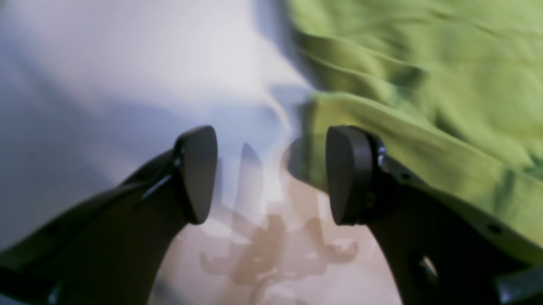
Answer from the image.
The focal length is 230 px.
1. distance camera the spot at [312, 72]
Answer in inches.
~5.5 in
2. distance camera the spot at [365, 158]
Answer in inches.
~3.1 in
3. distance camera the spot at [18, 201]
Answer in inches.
~7.0 in
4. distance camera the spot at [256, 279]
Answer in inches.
~6.4 in
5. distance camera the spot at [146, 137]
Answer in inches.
~6.2 in
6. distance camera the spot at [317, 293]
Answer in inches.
~6.2 in
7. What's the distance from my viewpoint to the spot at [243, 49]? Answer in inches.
~5.5 in
